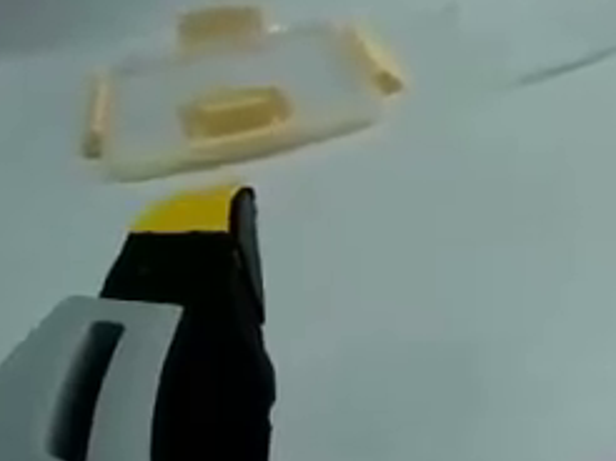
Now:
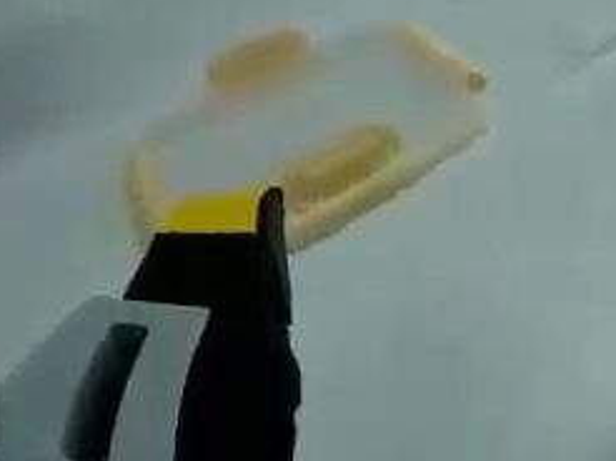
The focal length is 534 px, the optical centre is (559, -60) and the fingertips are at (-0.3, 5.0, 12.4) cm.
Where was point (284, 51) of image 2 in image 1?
[240, 23]
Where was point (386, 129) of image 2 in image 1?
[281, 93]
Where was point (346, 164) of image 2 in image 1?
[236, 110]
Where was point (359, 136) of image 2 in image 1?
[252, 91]
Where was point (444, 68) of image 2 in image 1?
[368, 65]
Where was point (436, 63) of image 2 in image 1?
[363, 60]
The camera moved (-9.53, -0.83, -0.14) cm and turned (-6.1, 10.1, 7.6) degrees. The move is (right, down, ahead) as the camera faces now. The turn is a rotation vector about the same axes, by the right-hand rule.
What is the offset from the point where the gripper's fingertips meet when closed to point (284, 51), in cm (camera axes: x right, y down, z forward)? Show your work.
In image 1: (240, 23)
Lens distortion: too large to triangulate
Depth by eye ≈ 25.9 cm
Right of the camera ≈ -15.0 cm
Down from the camera ≈ 6.1 cm
Offset = (right, down, depth) - fingertips = (-15.0, 6.1, 25.9) - (-0.3, 5.0, 12.4) = (-14.7, 1.1, 13.5) cm
Between the fingers? no
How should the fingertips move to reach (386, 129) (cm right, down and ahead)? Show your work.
In image 1: (281, 93)
Lens distortion: too large to triangulate
Depth by eye ≈ 21.3 cm
Right of the camera ≈ -7.5 cm
Down from the camera ≈ 8.2 cm
Offset = (right, down, depth) - fingertips = (-7.5, 8.2, 21.3) - (-0.3, 5.0, 12.4) = (-7.2, 3.2, 8.9) cm
Between the fingers? no
